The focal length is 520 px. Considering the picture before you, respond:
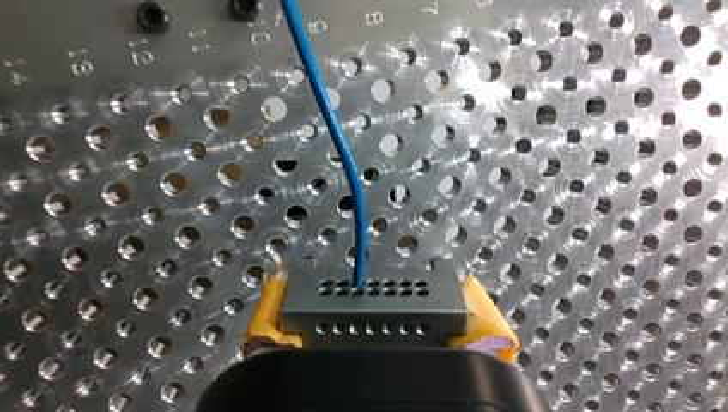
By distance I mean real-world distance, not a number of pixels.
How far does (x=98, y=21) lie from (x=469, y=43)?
0.127m

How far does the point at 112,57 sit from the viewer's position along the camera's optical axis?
17.4cm

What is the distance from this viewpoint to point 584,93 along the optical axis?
0.649 feet

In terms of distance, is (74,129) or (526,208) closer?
(74,129)

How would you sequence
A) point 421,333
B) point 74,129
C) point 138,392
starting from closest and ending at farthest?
1. point 421,333
2. point 74,129
3. point 138,392

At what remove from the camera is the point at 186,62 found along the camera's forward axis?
0.177 m

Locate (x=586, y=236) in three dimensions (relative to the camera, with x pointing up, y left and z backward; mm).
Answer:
(-6, -90, -212)

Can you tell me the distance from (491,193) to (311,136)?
7.3 cm

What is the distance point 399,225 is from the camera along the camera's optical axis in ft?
0.657

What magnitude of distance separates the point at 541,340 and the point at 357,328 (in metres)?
0.128

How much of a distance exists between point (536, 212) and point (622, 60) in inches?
2.55

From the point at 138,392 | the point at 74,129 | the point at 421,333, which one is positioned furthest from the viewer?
the point at 138,392

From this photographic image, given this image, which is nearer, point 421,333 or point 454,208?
point 421,333

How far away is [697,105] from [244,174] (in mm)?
179

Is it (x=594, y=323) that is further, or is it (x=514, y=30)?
(x=594, y=323)

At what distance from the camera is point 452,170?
0.648ft

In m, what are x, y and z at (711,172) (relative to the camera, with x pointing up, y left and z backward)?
(0.020, -0.141, -0.212)

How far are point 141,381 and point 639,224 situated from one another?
208 mm

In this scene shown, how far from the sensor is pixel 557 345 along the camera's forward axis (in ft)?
0.725

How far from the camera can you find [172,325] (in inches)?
7.75

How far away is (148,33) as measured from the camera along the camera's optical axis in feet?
0.570

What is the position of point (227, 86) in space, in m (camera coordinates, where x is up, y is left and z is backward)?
(0.047, 0.048, -0.181)

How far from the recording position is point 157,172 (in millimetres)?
184
